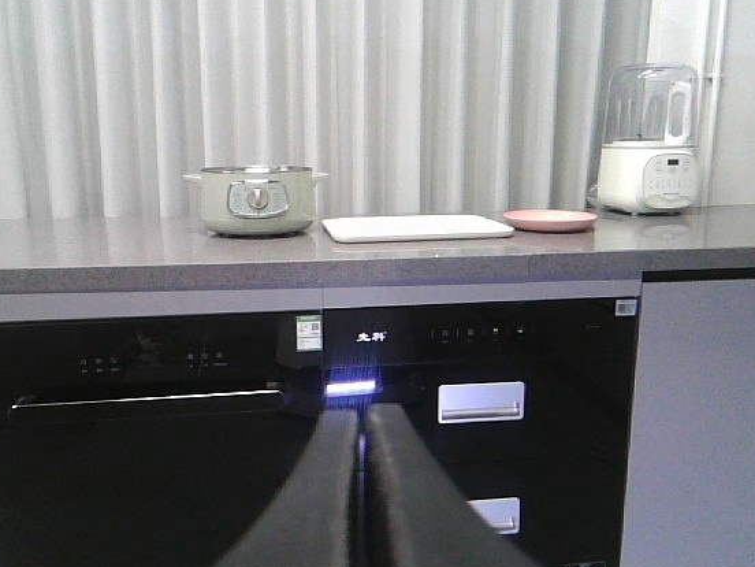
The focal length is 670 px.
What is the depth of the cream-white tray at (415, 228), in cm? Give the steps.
Real span ≈ 39.2 cm
Edge pixels: (325, 231), (510, 226)
Span in pixels = √((510 - 325)² + (231 - 226)²) = 185 px
Depth = focal length · real span / span in pixels = 670 · 39.2 / 185 = 142.0 cm
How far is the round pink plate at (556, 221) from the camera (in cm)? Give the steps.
Real span ≈ 18.1 cm
Edge pixels: (506, 221), (595, 221)
Span in pixels = 595 - 506 = 89 px
Depth = focal length · real span / span in pixels = 670 · 18.1 / 89 = 136.3 cm
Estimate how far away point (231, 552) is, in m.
0.07
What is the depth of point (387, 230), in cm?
141.1
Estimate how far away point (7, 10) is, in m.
1.60
